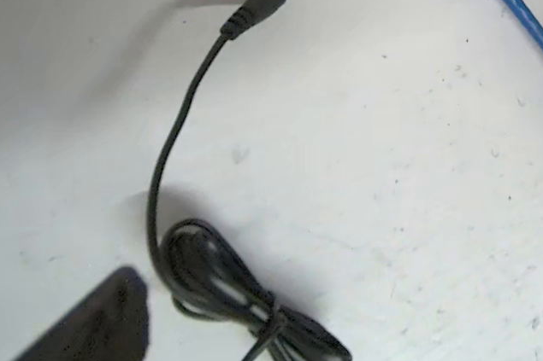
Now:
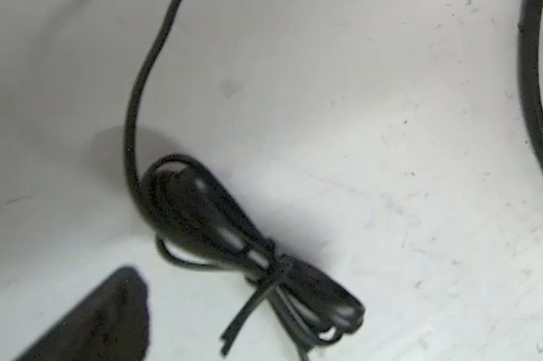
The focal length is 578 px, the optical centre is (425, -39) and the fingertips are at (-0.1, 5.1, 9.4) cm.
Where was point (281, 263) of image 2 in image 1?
[279, 316]
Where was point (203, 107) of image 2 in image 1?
[214, 172]
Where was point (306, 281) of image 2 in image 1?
[301, 331]
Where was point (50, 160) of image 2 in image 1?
[83, 223]
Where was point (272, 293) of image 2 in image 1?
[271, 343]
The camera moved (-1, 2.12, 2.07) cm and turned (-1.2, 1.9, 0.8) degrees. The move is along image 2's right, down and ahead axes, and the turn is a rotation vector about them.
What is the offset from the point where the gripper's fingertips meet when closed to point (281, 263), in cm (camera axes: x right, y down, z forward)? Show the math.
In image 1: (279, 316)
Lens distortion: small, but non-square pixels can throw off triangulation
Depth ≈ 14.1 cm
Right of the camera ≈ -3.5 cm
Down from the camera ≈ 6.9 cm
From the fingertips = (right, down, depth) - fingertips = (-3.5, 6.9, 14.1) - (-0.1, 5.1, 9.4) = (-3.4, 1.8, 4.7) cm
Is that point where the fingertips would close? no
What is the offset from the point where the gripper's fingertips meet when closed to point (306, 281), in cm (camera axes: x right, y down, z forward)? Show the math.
In image 1: (301, 331)
Lens distortion: small, but non-square pixels can throw off triangulation
Depth ≈ 14.3 cm
Right of the camera ≈ -2.9 cm
Down from the camera ≈ 7.4 cm
From the fingertips = (right, down, depth) - fingertips = (-2.9, 7.4, 14.3) - (-0.1, 5.1, 9.4) = (-2.8, 2.3, 4.9) cm
Is that point where the fingertips would close? no
